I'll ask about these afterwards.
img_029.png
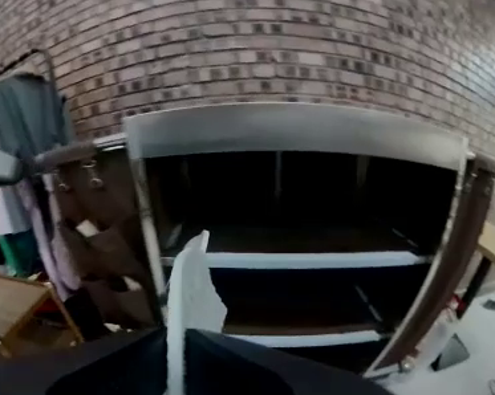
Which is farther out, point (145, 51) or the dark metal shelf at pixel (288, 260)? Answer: point (145, 51)
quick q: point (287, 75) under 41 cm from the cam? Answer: no
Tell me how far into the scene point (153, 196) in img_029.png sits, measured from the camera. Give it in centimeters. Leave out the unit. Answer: 37
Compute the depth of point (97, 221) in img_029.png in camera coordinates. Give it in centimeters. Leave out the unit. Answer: 37
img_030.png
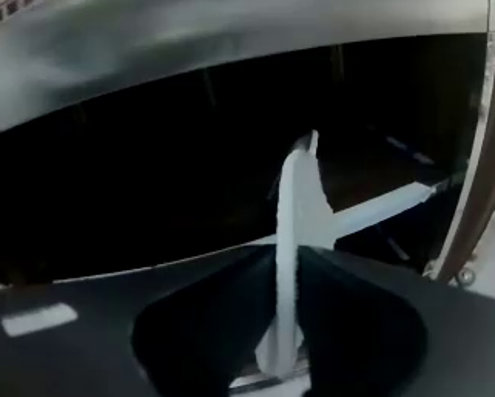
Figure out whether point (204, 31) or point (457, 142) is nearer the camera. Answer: point (204, 31)
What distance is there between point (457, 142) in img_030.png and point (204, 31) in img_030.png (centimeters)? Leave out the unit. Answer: 38
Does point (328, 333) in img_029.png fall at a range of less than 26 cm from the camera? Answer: no
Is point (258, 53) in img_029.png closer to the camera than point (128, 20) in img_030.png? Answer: no
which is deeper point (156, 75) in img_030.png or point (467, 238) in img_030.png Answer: point (467, 238) in img_030.png
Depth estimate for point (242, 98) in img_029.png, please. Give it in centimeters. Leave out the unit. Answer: 80
